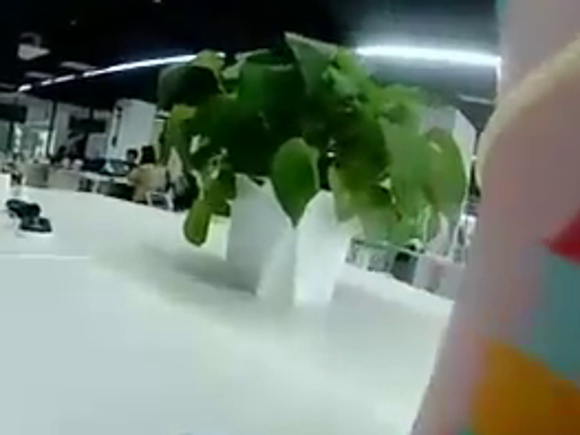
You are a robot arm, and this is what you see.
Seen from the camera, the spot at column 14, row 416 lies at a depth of 158 mm.
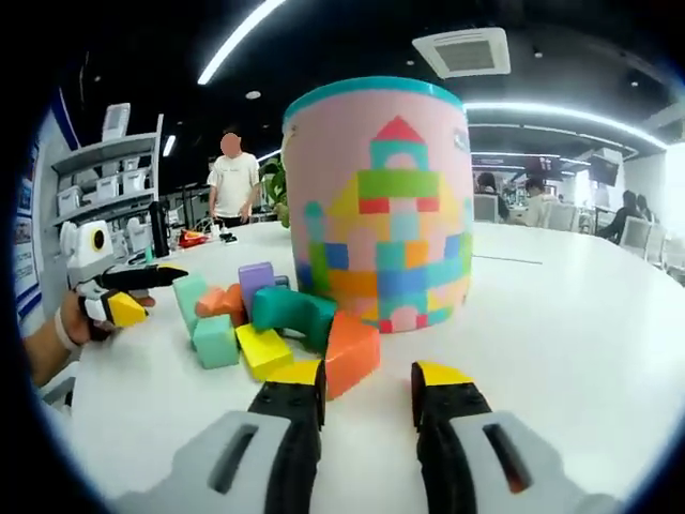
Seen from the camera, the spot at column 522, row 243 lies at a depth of 455 mm.
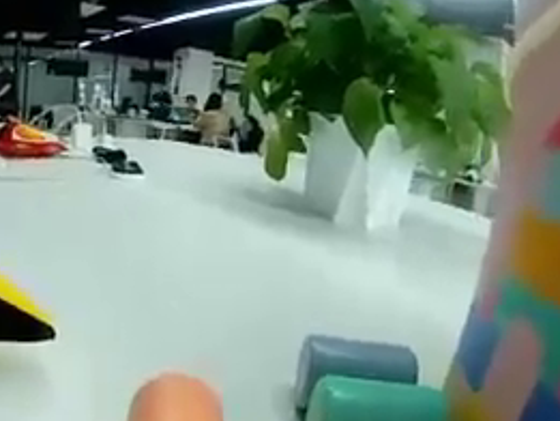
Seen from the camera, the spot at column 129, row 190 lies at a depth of 558 mm.
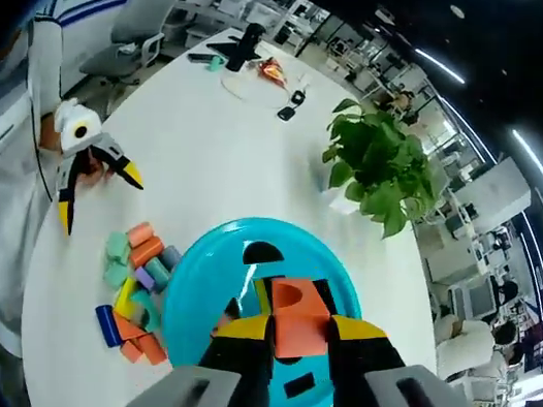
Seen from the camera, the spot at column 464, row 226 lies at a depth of 2135 mm.
